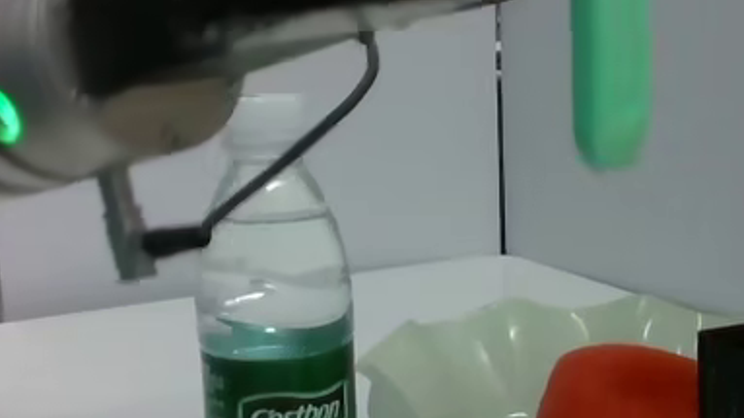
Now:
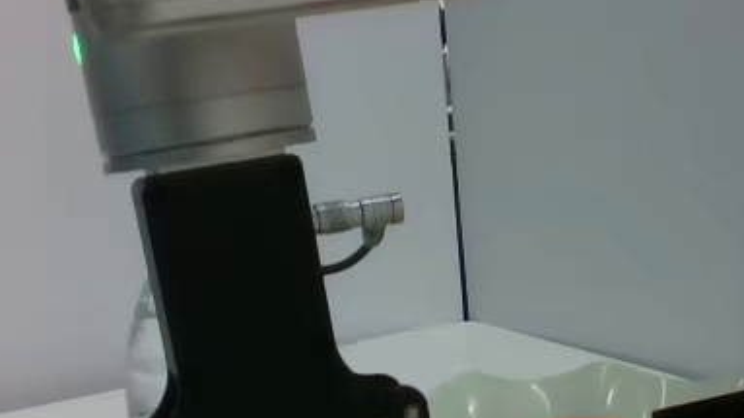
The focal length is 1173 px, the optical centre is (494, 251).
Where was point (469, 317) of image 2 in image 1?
[506, 252]
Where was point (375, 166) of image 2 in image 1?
[423, 96]
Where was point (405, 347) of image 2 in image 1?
[444, 275]
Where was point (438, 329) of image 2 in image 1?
[476, 260]
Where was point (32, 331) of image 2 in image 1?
[85, 238]
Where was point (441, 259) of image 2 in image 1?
[482, 192]
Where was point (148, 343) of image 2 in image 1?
[218, 244]
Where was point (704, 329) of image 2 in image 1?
[739, 272]
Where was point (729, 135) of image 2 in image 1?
out of view
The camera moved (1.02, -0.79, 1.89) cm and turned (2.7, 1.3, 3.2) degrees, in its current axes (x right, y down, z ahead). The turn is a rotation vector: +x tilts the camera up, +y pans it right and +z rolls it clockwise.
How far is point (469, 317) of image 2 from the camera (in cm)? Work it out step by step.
Same point in image 1: (506, 252)
Lens distortion: small
Without the rotation = (506, 252) rotated by (-2.7, -1.3, -3.2) degrees = (481, 307)
Disparity in x = 481 - 469 = 12 px
Pixels from centre = 481 - 494 = -13 px
Depth = (focal length × move right - pixels from centre × move ahead) / disparity = (1173 × 1.02 - (-13) × 1.89) / 12 = (1196.46 - (-24.57)) / 12 = 1221.03 / 12 = 101.8 cm
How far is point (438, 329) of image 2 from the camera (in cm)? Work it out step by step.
Same point in image 1: (476, 260)
Lens distortion: small
Without the rotation = (476, 260) rotated by (-2.7, -1.3, -3.2) degrees = (451, 317)
Disparity in x = 451 - 438 = 13 px
Pixels from centre = 451 - 494 = -43 px
Depth = (focal length × move right - pixels from centre × move ahead) / disparity = (1173 × 1.02 - (-43) × 1.89) / 13 = (1196.46 - (-81.27)) / 13 = 1277.73 / 13 = 98.3 cm
